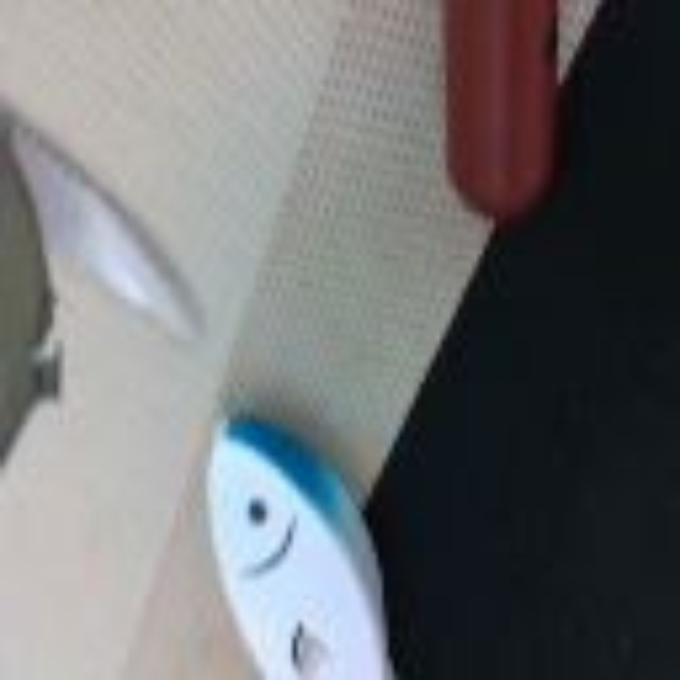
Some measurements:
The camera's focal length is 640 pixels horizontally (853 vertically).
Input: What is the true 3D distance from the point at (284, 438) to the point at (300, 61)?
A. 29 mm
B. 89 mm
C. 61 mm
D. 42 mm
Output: C. 61 mm
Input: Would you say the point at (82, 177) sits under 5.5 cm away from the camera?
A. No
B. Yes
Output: A. No
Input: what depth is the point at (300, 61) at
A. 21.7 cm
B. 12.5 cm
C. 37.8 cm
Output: B. 12.5 cm
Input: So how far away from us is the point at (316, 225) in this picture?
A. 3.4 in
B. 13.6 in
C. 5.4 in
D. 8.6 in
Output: C. 5.4 in
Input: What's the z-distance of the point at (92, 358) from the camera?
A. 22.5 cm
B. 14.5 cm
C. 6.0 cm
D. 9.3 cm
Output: B. 14.5 cm
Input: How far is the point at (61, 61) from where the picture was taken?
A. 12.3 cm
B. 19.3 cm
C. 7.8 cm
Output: A. 12.3 cm
